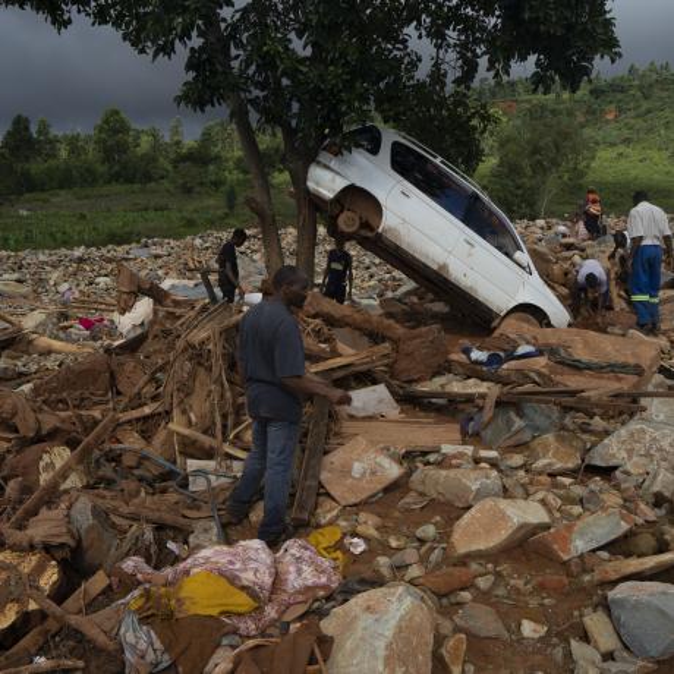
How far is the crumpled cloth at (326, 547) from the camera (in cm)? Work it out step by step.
Opposite edges: (335, 524), (335, 566)
Actual size ≈ 23.4 cm
Size in the image = 566 - 524 = 42 px
Focal length ≈ 740 px
Depth = focal length · actual size / size in the image = 740 · 23.4 / 42 = 412.3 cm
